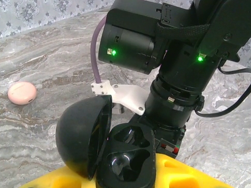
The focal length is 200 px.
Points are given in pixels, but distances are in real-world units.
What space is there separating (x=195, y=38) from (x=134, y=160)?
0.135 m

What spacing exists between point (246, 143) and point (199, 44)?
1.051ft

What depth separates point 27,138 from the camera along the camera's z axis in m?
0.330

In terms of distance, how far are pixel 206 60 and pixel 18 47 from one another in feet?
1.486

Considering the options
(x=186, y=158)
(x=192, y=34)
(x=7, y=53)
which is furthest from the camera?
(x=7, y=53)

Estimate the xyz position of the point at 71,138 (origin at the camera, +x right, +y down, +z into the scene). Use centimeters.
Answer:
(-1.7, 1.4, 6.3)

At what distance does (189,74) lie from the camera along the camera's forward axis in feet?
0.688

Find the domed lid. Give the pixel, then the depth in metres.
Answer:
(81,138), 0.062 metres

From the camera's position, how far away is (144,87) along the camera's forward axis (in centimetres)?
46.5

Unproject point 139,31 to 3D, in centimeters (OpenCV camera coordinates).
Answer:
(1.4, -6.1, 19.6)

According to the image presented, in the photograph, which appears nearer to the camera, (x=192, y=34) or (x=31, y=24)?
(x=192, y=34)

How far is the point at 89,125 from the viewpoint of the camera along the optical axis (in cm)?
6.4

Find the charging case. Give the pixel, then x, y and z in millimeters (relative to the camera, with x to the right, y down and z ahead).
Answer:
[128, 163], at (1, 26, 74)

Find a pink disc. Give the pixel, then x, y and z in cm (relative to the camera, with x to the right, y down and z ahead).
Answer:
[22, 93], at (-18.9, -0.1, 36.8)

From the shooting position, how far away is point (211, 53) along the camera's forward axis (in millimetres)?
176

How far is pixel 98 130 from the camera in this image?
74 mm

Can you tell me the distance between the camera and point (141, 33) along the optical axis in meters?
0.199

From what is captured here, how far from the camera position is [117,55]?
0.679ft

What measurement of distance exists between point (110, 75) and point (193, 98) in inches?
10.76

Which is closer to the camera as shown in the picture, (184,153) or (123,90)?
(123,90)
